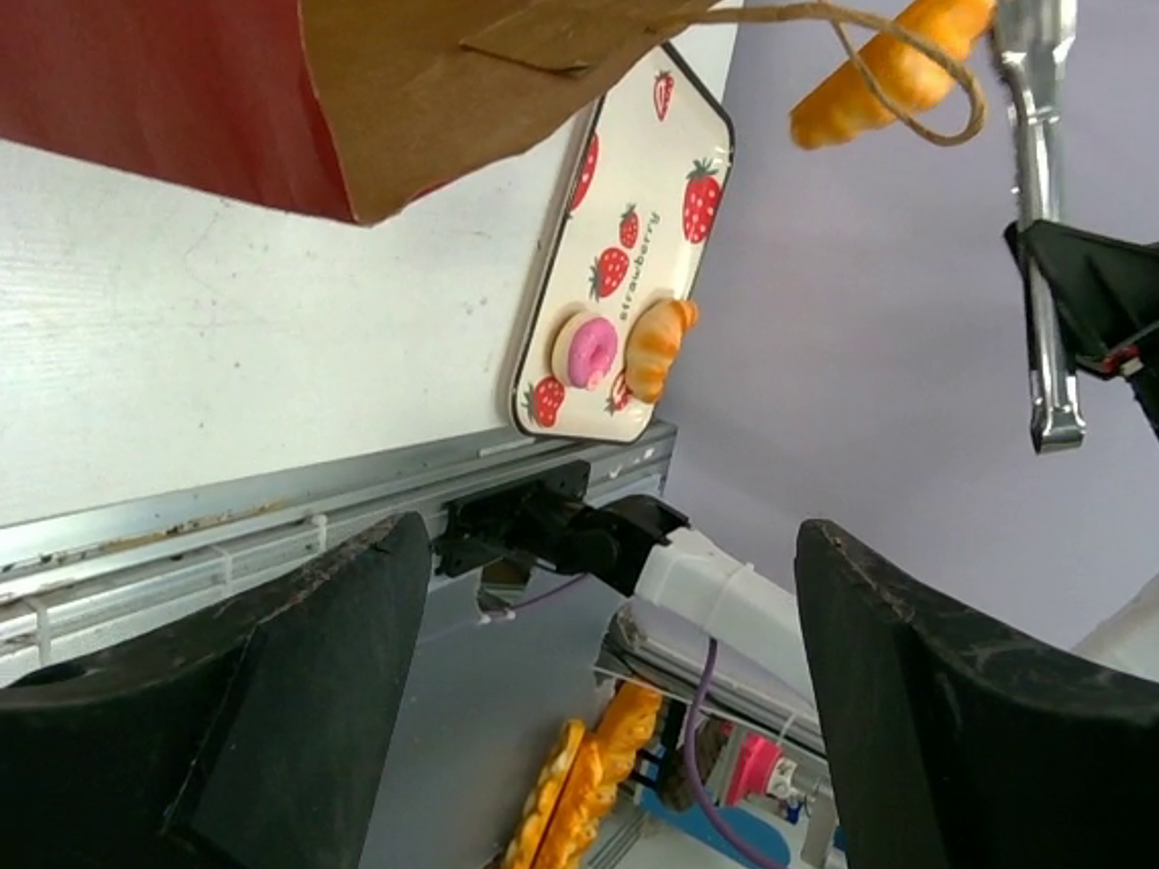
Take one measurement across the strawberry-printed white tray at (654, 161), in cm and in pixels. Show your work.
True size: about 35.7 cm
Opposite edges: (567, 436), (685, 65)
Size in the image = sqrt((685 - 567)^2 + (436 - 65)^2) = 389 px
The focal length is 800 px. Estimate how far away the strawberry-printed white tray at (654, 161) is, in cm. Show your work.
Depth = focal length * true size / size in the image = 800 * 35.7 / 389 = 73.4 cm
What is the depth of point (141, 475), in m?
0.411
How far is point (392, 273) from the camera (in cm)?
51.5
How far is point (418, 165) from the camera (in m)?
0.174
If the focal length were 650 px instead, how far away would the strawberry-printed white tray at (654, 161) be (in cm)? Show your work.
Depth = focal length * true size / size in the image = 650 * 35.7 / 389 = 59.7 cm
